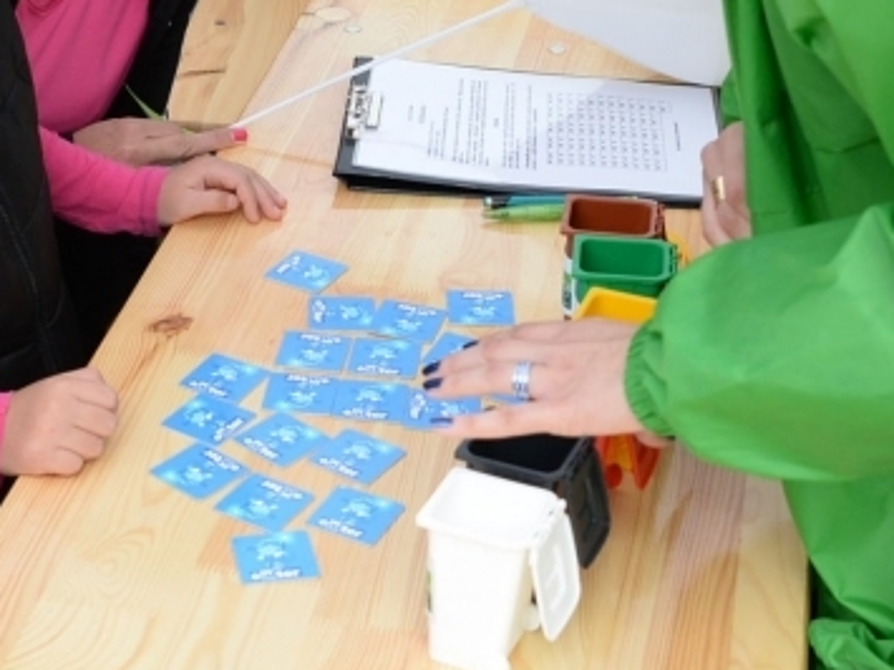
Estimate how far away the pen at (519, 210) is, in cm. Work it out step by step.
Edges: (483, 208), (565, 208)
Physical size across the view ≈ 8.9 cm
Apparent size = 565 − 483 = 82 px
Focal length ≈ 1840 px
Distance = focal length × physical size / apparent size = 1840 × 8.9 / 82 = 199.7 cm
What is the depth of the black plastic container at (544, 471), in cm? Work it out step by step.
Edges: (462, 443), (596, 557)
Physical size across the view ≈ 14.1 cm
Apparent size = √((596 − 462)² + (557 − 443)²) = 176 px
Distance = focal length × physical size / apparent size = 1840 × 14.1 / 176 = 147.4 cm
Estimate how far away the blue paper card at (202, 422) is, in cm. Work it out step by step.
Edges: (162, 423), (253, 416)
Physical size across the view ≈ 8.2 cm
Apparent size = √((253 − 162)² + (423 − 416)²) = 91 px
Distance = focal length × physical size / apparent size = 1840 × 8.2 / 91 = 165.8 cm
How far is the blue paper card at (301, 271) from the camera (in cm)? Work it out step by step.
Edges: (266, 275), (347, 267)
Physical size across the view ≈ 8.4 cm
Apparent size = √((347 − 266)² + (275 − 267)²) = 81 px
Distance = focal length × physical size / apparent size = 1840 × 8.4 / 81 = 190.8 cm
